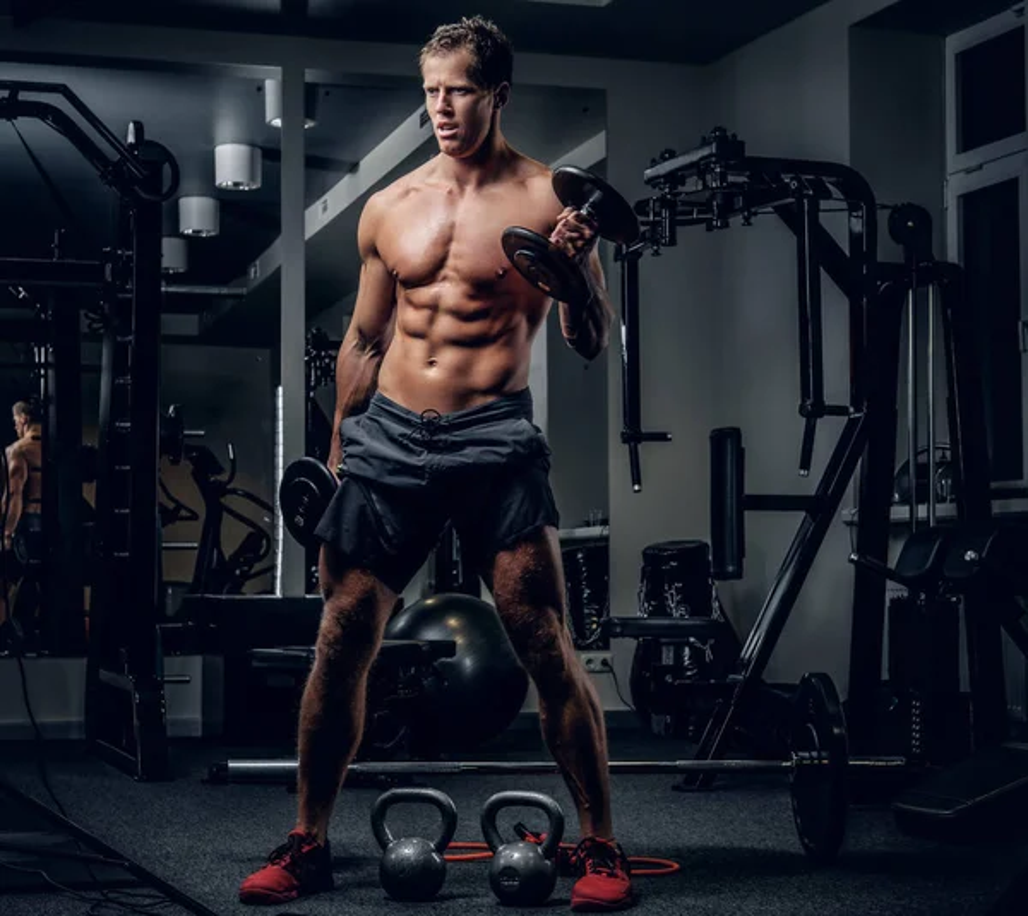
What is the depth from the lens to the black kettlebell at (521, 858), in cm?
271.9
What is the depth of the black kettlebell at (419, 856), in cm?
276.0
